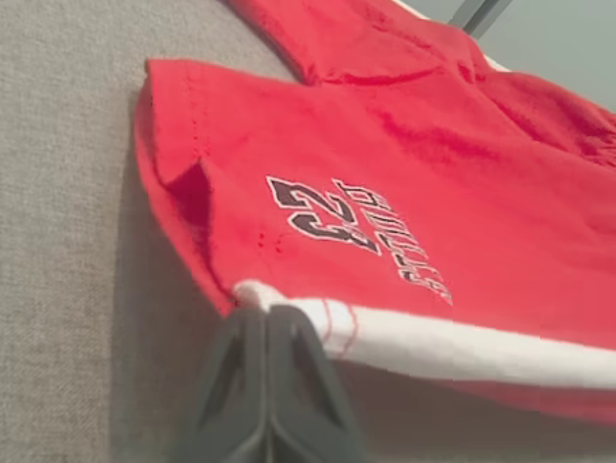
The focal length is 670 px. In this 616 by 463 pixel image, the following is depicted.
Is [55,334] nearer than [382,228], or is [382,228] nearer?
[55,334]

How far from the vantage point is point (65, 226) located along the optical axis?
7.15 inches

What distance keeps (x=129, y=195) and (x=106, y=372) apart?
58 millimetres

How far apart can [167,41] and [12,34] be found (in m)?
0.063

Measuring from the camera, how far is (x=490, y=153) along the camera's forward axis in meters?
0.302

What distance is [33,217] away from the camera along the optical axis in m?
0.177

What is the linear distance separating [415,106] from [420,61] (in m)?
0.034

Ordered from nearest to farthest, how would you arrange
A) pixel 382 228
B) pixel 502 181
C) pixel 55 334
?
pixel 55 334 → pixel 382 228 → pixel 502 181

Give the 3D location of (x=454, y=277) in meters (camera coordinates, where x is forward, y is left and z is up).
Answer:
(0.226, -0.048, -0.015)

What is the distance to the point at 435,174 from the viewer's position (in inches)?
11.02

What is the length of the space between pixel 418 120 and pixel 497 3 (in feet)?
2.117

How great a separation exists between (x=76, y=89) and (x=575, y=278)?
0.202 m

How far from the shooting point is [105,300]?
6.89 inches

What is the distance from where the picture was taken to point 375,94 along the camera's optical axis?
30.1cm

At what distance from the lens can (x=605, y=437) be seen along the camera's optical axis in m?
0.272

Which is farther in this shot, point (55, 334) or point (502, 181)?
point (502, 181)

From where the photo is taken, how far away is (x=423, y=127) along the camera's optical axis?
0.291m

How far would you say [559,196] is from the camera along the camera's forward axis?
1.027 feet

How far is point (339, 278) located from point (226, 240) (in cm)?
3.2

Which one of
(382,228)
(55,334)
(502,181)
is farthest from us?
(502,181)

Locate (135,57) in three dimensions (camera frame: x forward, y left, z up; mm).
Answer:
(243, 64, 64)

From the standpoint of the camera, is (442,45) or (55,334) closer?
(55,334)

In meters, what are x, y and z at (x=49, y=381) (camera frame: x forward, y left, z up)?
(0.156, 0.061, -0.035)
